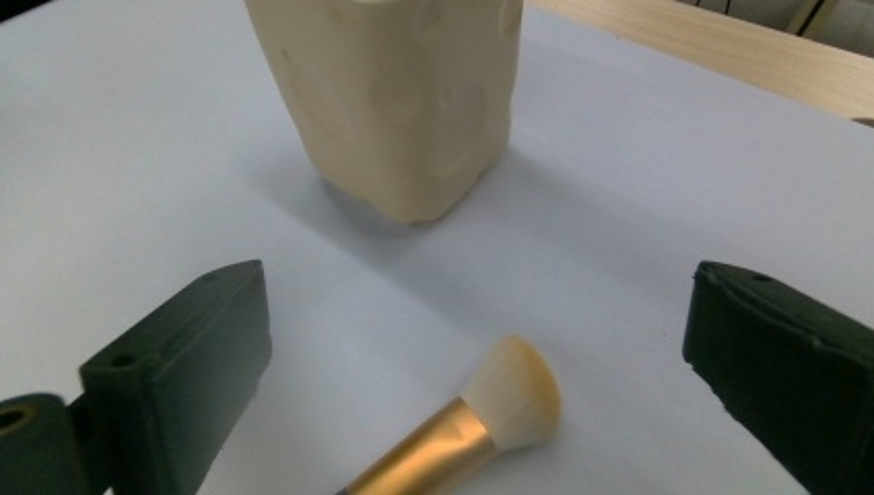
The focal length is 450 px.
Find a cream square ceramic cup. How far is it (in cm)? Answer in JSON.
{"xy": [392, 69], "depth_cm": 13.4}
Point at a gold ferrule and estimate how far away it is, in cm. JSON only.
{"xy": [448, 448], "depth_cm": 13.9}
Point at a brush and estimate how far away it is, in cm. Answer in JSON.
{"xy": [499, 417], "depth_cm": 14.0}
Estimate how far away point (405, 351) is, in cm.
17.3
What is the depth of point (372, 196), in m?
0.20
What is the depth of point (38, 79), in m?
0.30
